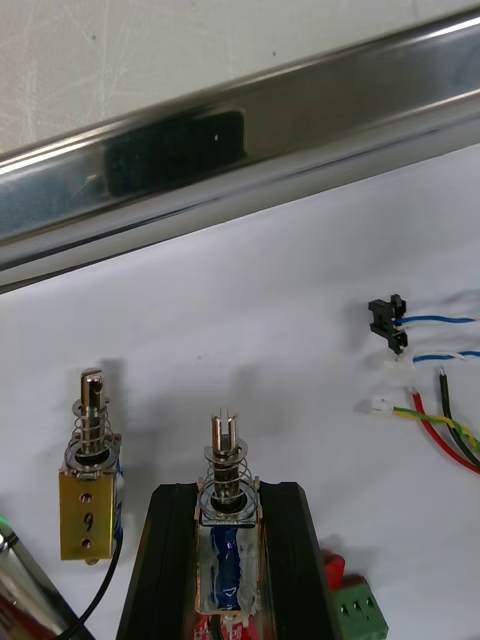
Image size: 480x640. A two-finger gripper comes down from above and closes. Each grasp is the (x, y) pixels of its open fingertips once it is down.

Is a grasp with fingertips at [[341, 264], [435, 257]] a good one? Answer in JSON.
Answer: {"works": false, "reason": "slips"}

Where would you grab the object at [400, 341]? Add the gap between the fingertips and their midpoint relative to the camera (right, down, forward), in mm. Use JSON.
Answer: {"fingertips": [[332, 325], [432, 309]], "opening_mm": 28, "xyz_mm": [41, 2, 105]}

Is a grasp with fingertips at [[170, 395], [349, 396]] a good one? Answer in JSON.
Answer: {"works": false, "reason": "misses"}

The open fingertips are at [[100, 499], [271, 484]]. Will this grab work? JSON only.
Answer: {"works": false, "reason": "finger_hits_object"}

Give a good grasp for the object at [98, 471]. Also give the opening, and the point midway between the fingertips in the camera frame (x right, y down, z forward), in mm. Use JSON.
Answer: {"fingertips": [[25, 455], [162, 452]], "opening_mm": 36, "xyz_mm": [-37, 39, 106]}

